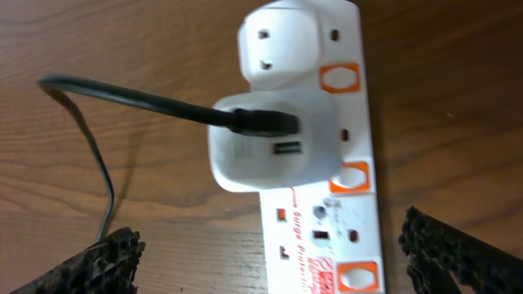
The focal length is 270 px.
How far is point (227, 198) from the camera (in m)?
0.20
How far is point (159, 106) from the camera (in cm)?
7.7
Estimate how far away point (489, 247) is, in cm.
6.6
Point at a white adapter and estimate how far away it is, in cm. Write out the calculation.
Pixel: (258, 163)
Opposite edges: (209, 147), (339, 131)
Size in the image = √((339 − 209)² + (147 − 131)²) = 131 px
Physical size ≈ 6.5 cm
Depth = focal length × physical size ÷ size in the image = 270 × 6.5 ÷ 131 = 13.4 cm
